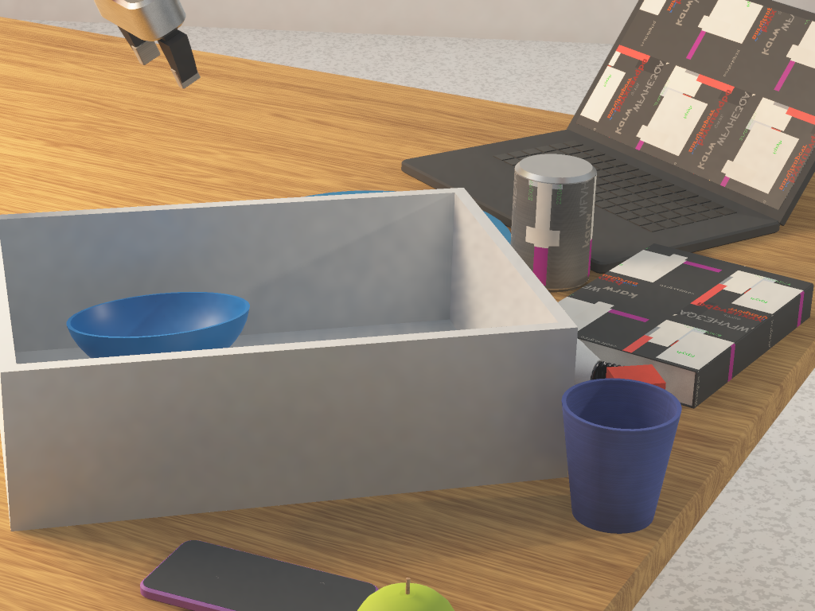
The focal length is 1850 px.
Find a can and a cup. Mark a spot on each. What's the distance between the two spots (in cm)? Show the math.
Can: pixel (555, 218), depth ≈ 164.5 cm
Cup: pixel (617, 457), depth ≈ 124.6 cm
Offset in the image plane ≈ 18.0 cm
Depth offset = 164.5 - 124.6 = 39.9 cm
Straight-line distance = √(offset in the image plane² + depth offset²) = √(18.0² + 39.9²) = 43.8 cm
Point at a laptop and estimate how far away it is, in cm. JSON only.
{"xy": [676, 130], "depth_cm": 197.2}
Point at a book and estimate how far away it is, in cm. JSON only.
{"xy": [687, 317], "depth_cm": 155.1}
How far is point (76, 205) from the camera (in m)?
1.853
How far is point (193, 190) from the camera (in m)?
1.903
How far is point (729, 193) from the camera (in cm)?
188.9
